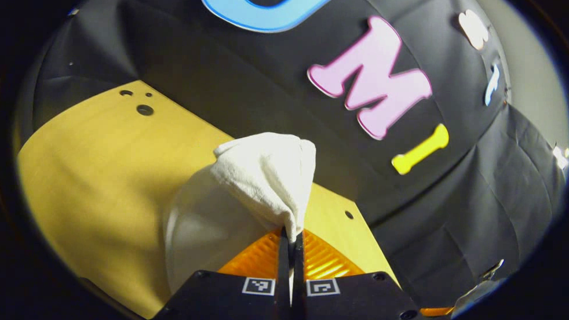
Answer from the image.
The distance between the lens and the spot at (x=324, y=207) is 0.69 m.
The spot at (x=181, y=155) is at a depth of 0.42 m.
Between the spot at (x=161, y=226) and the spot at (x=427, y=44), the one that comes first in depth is the spot at (x=161, y=226).
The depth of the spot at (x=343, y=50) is 0.37 m.
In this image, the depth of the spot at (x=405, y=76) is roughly 0.42 m.
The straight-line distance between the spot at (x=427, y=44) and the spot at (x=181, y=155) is 0.82 m.
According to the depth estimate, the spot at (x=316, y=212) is 0.63 m from the camera.
